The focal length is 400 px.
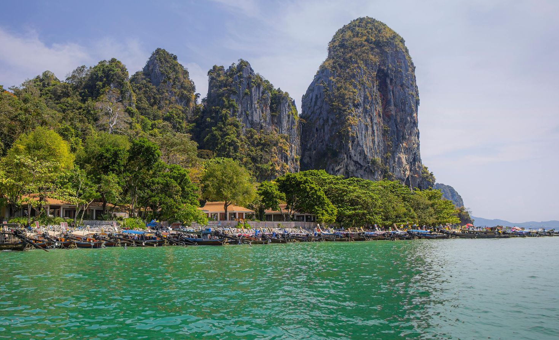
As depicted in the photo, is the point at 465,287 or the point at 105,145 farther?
the point at 105,145

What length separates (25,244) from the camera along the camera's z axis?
1206 inches

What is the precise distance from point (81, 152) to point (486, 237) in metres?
71.5

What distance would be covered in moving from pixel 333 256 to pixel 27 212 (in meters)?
34.8

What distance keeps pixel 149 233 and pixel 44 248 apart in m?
10.9

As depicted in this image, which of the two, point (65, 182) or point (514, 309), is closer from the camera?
point (514, 309)

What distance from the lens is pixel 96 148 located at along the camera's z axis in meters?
54.0

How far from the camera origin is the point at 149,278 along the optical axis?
61.1 ft

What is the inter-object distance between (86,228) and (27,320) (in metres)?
32.7

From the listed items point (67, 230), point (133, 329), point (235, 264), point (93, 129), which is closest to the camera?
point (133, 329)

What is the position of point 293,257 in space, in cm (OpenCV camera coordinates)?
(100, 653, 3006)

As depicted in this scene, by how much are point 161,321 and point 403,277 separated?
13194 mm

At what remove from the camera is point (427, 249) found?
4215cm

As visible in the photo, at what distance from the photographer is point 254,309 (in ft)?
41.9

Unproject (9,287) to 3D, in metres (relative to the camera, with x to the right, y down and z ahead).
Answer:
(-10.37, 4.49, 15.37)

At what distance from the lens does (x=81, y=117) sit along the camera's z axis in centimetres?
7248

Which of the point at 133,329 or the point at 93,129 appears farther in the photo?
the point at 93,129

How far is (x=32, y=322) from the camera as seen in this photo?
10555mm

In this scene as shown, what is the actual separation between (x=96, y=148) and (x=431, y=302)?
165 feet

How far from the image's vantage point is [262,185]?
66.0m

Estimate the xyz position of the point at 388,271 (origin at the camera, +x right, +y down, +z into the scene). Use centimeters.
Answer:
(602, 563, 2250)

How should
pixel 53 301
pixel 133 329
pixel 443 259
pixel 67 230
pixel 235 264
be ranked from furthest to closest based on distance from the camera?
pixel 67 230 → pixel 443 259 → pixel 235 264 → pixel 53 301 → pixel 133 329

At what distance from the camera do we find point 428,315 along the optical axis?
40.8ft
